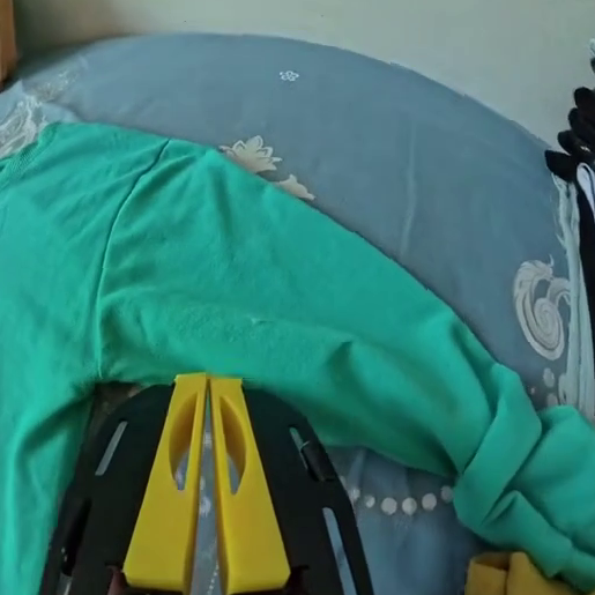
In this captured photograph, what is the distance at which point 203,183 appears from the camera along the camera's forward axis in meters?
0.26

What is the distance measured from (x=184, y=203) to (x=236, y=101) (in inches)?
6.44

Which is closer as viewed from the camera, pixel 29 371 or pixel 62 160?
pixel 29 371

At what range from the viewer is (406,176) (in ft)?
0.96

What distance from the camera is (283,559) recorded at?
0.05 m

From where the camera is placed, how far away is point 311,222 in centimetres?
25.3

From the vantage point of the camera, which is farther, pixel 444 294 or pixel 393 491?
pixel 444 294

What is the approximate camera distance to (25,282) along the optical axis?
20.6cm

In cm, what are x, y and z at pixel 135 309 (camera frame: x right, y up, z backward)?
(-10.6, -0.4, -19.6)

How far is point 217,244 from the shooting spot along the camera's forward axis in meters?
0.23

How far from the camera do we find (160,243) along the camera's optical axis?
229mm

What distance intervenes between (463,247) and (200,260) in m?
0.21

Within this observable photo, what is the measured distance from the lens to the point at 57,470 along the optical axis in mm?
140

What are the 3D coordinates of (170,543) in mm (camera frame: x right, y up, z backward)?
(-24, -49, -48)

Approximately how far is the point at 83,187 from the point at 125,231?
81 millimetres

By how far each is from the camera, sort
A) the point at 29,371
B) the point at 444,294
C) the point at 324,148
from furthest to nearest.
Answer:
the point at 324,148, the point at 444,294, the point at 29,371

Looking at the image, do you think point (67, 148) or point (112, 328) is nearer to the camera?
point (112, 328)

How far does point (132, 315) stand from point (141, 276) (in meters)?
0.03

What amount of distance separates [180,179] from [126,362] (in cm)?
16.2

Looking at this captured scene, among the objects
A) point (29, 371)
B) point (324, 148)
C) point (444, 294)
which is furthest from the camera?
point (324, 148)

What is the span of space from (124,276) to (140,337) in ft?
0.17

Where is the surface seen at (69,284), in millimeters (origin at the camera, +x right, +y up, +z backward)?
(-171, 19, -208)

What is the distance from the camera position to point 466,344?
8.43 inches
